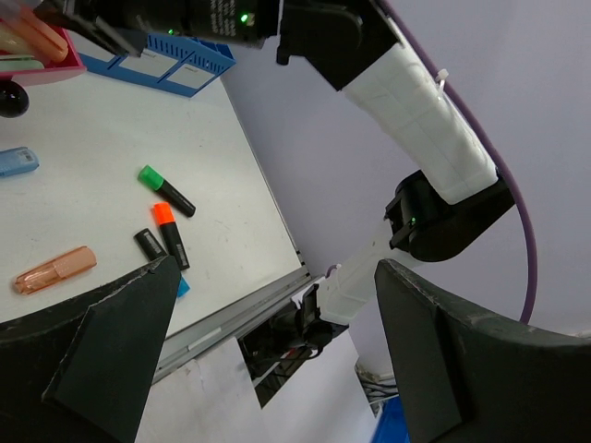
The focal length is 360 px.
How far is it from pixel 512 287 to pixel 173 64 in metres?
0.777

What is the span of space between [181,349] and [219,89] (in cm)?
61.6

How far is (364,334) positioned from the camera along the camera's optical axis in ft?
2.960

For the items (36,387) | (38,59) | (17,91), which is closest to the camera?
(36,387)

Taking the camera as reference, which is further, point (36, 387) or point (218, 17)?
point (218, 17)

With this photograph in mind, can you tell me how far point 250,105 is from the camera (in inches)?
37.13

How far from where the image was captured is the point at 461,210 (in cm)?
36.8

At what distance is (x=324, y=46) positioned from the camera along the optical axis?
0.838ft

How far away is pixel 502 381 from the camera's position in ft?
0.202

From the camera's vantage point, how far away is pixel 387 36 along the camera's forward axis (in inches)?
10.20

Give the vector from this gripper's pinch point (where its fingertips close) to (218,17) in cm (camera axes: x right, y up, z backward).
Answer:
(-4.4, 16.4, -10.5)

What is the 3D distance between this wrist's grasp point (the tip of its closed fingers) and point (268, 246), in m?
0.620

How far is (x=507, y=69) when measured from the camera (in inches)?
27.22

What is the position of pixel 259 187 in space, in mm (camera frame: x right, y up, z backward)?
(-66, 86, -837)

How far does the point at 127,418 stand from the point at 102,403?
0.018 metres

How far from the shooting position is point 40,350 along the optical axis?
68mm

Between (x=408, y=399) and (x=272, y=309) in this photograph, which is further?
(x=272, y=309)

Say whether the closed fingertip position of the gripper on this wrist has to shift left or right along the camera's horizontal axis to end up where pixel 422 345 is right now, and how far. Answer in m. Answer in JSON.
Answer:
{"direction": "right", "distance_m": 0.042}

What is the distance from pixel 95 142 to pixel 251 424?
463 mm

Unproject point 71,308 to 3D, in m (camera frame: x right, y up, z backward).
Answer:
(-0.054, -0.021, -0.089)

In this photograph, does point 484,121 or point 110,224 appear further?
point 484,121

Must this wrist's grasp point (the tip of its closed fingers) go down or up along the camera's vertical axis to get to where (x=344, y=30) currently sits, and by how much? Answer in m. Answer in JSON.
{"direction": "up", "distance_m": 0.150}

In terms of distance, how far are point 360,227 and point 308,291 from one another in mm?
304

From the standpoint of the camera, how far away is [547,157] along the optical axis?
0.681 meters

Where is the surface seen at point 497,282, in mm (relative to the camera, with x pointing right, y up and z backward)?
(434, -120, -747)

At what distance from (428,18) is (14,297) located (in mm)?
843

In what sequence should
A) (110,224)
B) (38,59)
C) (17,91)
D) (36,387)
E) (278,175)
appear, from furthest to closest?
(278,175) > (110,224) > (38,59) > (17,91) > (36,387)
